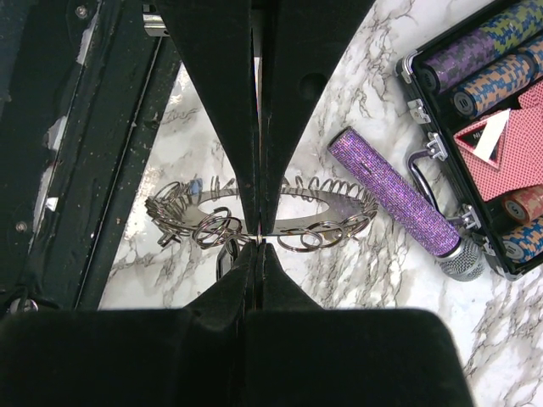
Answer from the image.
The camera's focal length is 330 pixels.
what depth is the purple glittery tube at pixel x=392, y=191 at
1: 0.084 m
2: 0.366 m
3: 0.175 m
2

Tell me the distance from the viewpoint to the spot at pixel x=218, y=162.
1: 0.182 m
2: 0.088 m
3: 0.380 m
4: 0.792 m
3

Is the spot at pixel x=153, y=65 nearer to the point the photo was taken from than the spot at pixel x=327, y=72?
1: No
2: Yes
1

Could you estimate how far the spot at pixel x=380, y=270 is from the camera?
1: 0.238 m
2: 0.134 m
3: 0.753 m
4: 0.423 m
4

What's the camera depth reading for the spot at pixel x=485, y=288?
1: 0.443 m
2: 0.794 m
1

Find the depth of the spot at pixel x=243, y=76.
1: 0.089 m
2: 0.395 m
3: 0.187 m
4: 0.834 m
1

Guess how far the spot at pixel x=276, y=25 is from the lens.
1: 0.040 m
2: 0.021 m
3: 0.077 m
3

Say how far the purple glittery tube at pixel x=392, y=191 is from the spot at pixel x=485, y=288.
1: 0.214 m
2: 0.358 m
1

